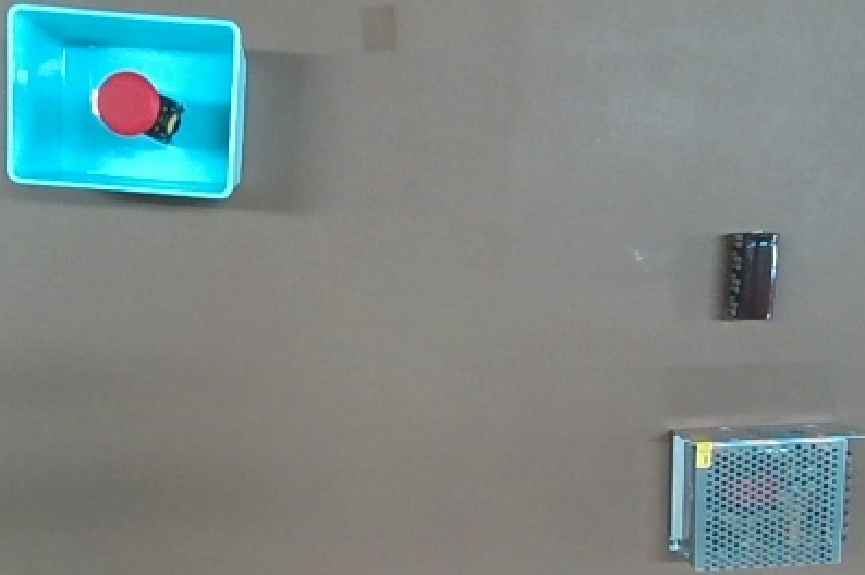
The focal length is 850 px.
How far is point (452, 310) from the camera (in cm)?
62.2
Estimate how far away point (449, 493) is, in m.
0.648
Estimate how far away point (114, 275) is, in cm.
61.8
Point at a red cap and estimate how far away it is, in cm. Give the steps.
Location: (131, 105)
Endpoints: (99, 103), (160, 103)
Size in the image = 160 - 99 = 61 px
Actual size ~ 3.7 cm
Depth = focal length * actual size / size in the image = 850 * 3.7 / 61 = 51.6 cm
